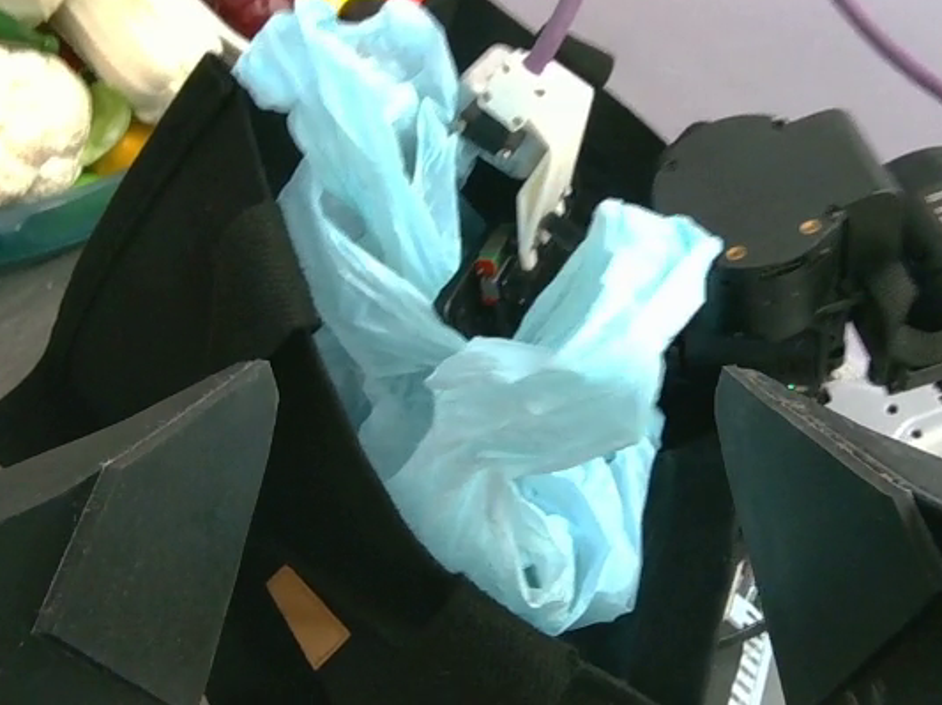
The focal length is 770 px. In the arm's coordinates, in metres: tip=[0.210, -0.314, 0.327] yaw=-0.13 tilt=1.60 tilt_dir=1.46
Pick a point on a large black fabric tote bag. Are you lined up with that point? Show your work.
Large black fabric tote bag: at (359, 629)
Spot straight below the gripper: (370, 526)
Offset right in the image ≈ 0.008 m
Offset up in the image ≈ -0.017 m
Image right, in the arm's axes = (cos(yaw), sin(yaw)) = (cos(-0.13), sin(-0.13)) = (0.992, -0.130)
Image up, in the arm's axes = (-sin(yaw), cos(yaw)) = (0.130, 0.992)
Move = offset right * image right + offset up * image up = 0.008 * (0.992, -0.130) + (-0.017) * (0.130, 0.992) = (0.006, -0.018) m
Goal = tip + move = (0.210, -0.314) + (0.006, -0.018) = (0.216, -0.332) m
Length of the move = sqrt(0.006^2 + (-0.018)^2) = 0.019 m
Lined up (within 0.02 m)? 0.019 < 0.02, so yes
